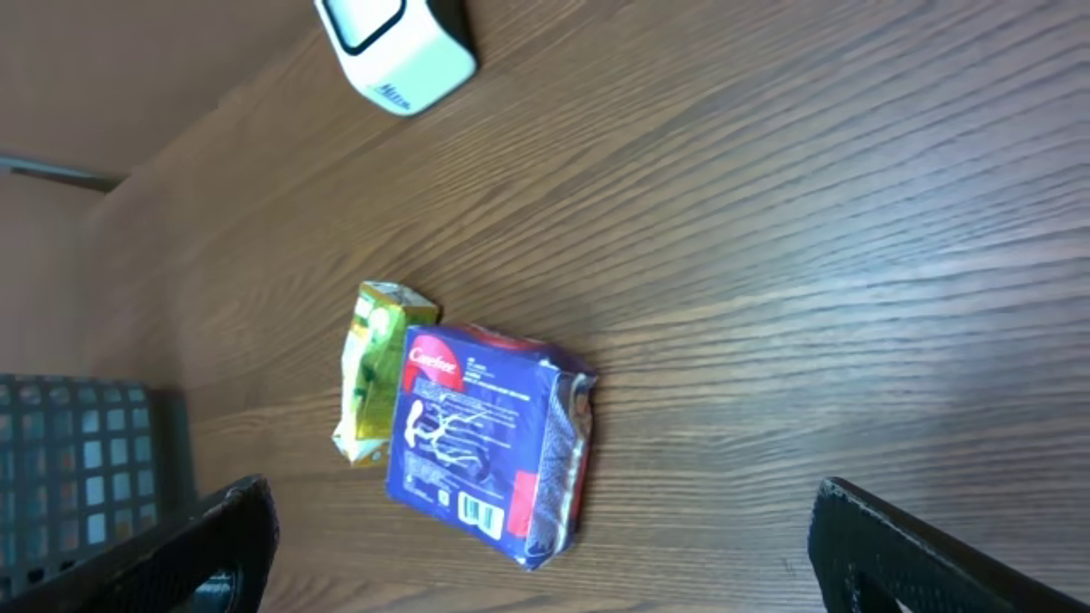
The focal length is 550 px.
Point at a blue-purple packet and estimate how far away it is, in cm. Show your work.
Location: (489, 448)
Opposite edges: (476, 536), (505, 337)
Span in pixels = sqrt((505 - 476)^2 + (536 - 337)^2) = 201 px
Actual span ≈ 11.8 cm
Depth = focal length * actual span / span in pixels = 550 * 11.8 / 201 = 32.3 cm
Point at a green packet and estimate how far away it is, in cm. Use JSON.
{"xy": [392, 307], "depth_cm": 40.1}
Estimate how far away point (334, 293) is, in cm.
50.7
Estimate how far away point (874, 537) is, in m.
0.08
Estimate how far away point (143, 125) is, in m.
0.74
